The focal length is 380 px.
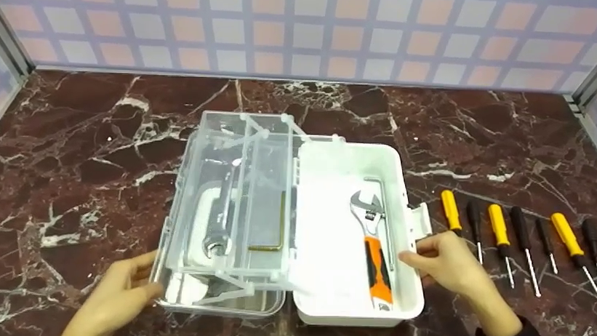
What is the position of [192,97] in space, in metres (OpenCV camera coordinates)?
(-0.207, -0.138, 0.749)

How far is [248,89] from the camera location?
77.5cm

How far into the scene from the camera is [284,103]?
0.758m

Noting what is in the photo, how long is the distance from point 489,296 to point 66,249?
55.5 centimetres

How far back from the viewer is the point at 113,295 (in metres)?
0.376

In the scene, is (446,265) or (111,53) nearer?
(446,265)

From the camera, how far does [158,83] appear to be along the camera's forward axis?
2.515ft

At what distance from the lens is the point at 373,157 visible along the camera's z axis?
24.30 inches

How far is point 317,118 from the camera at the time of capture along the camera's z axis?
2.409 ft

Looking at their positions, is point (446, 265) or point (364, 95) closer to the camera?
point (446, 265)

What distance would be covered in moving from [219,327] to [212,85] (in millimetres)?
470

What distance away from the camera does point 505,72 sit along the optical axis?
0.814m

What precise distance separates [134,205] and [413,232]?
0.421m

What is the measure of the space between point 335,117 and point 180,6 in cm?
35.5

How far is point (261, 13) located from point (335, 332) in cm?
56.8

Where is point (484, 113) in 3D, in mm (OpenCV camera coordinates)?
(381, -112, 771)

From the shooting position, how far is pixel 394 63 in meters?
0.804

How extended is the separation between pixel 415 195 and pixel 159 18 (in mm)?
575

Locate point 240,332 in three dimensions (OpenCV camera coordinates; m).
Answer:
(-0.074, 0.211, 0.489)

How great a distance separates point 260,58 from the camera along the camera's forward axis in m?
0.803

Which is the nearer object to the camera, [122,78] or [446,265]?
[446,265]
